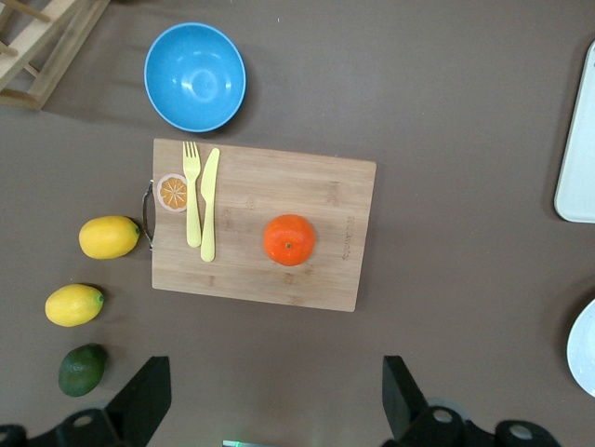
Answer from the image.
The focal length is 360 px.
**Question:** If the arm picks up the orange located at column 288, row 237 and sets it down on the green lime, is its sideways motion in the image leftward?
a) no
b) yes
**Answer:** b)

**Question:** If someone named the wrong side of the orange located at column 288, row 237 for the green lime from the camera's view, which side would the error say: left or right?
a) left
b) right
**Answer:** b)

